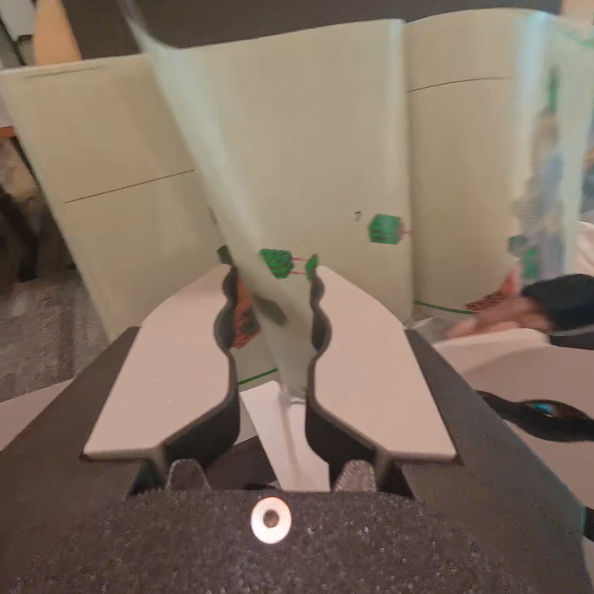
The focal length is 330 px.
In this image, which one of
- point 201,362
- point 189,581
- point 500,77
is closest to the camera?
point 189,581

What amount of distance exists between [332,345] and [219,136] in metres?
0.120

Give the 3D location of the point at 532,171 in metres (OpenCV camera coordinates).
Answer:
(0.147, -0.079, 0.215)

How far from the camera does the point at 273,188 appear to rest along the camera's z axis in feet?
0.561

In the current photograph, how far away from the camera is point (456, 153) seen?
0.197m

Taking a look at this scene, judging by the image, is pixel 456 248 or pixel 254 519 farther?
pixel 456 248

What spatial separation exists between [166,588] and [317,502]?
23 mm

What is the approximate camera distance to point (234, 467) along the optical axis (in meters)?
0.334

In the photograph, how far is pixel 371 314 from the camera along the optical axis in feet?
0.329

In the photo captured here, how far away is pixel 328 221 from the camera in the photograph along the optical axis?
0.617ft

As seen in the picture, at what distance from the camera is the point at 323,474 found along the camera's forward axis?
0.330 m

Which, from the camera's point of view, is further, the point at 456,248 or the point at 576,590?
the point at 456,248

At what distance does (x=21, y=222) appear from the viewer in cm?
149.6

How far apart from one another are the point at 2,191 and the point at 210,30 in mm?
1834

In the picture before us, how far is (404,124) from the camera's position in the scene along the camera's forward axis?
0.634 feet

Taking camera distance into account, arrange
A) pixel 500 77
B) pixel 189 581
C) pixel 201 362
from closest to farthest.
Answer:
1. pixel 189 581
2. pixel 201 362
3. pixel 500 77

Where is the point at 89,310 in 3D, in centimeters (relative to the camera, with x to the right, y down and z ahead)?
(-88.8, 5.9, 135.4)

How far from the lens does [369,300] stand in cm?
10.7

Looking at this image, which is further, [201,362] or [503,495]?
[201,362]

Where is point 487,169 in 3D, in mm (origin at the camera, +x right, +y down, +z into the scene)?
(112, -75, 201)

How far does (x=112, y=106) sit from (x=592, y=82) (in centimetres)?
32.5

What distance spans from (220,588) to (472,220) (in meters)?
0.220

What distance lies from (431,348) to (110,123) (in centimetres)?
15.7
